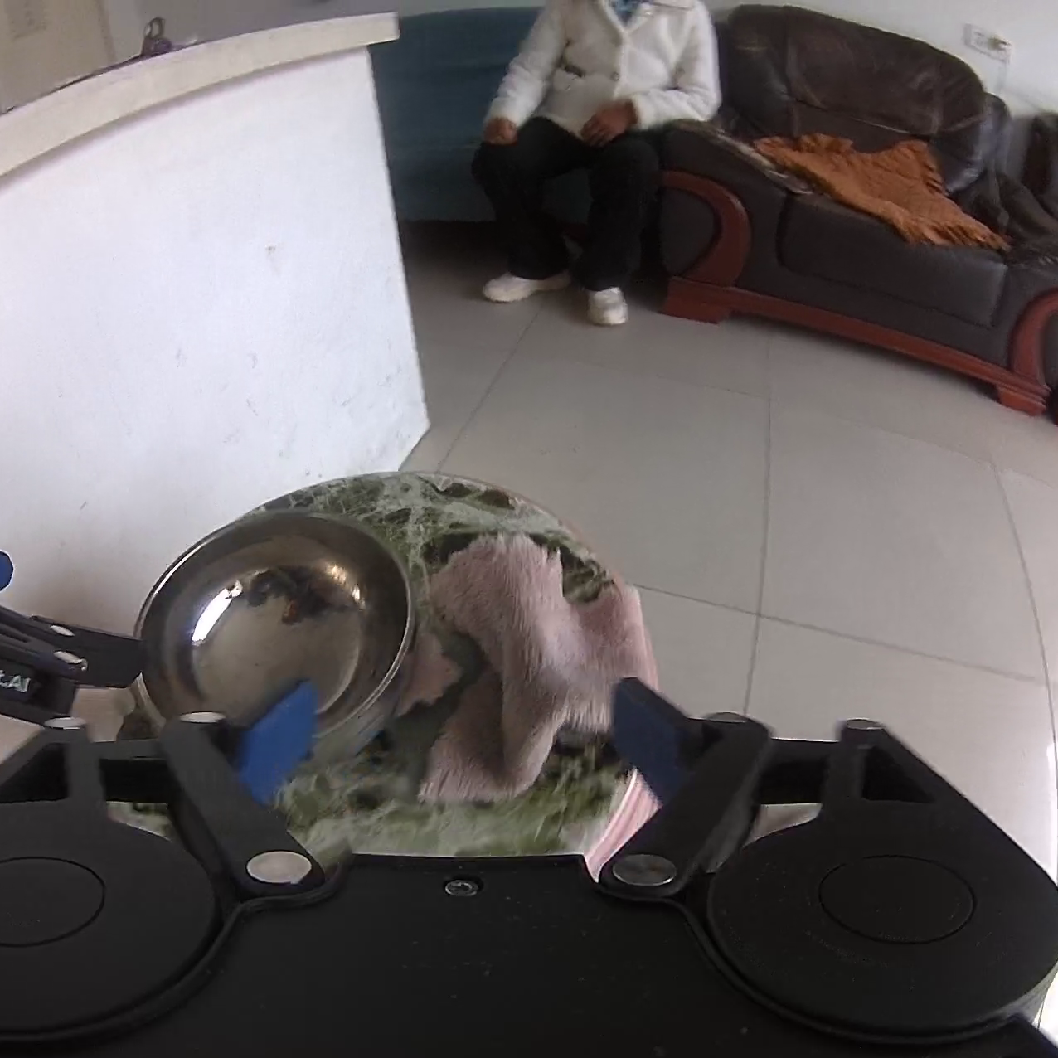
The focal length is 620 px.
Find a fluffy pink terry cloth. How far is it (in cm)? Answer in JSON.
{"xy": [555, 652], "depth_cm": 23.7}
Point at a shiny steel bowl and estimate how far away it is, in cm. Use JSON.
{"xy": [278, 600], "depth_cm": 26.2}
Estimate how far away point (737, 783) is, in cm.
7.0
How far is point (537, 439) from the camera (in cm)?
117.4
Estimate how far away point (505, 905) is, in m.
0.052
